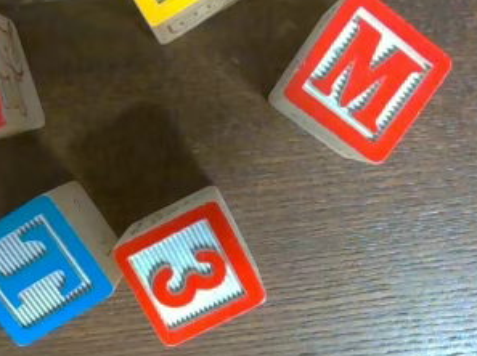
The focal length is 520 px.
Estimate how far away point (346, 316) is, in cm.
17.0
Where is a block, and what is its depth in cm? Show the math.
Pixel: (368, 69)
Opposite edges: (308, 40), (415, 116)
Size in the image = sqrt((415 - 308)^2 + (116 - 40)^2) = 131 px
Actual size: about 3.2 cm
Distance from the camera = focal length * actual size / size in the image = 520 * 3.2 / 131 = 12.7 cm
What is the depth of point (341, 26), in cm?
12.0
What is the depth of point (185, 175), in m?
0.156
